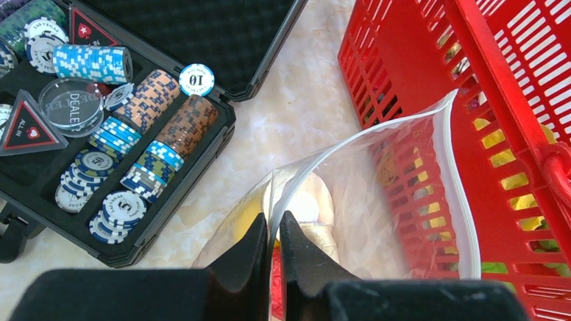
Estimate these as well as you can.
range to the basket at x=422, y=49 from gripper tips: 9.1 in.
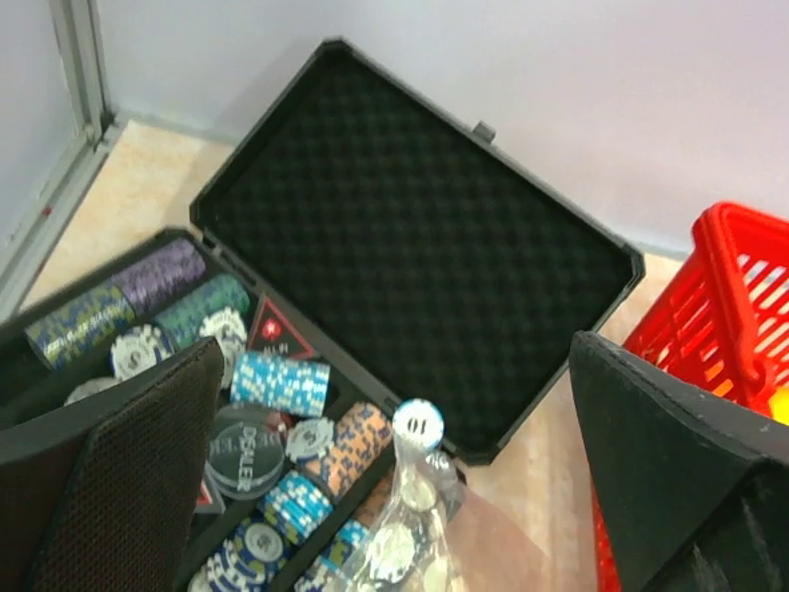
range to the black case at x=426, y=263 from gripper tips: 13.3 in.
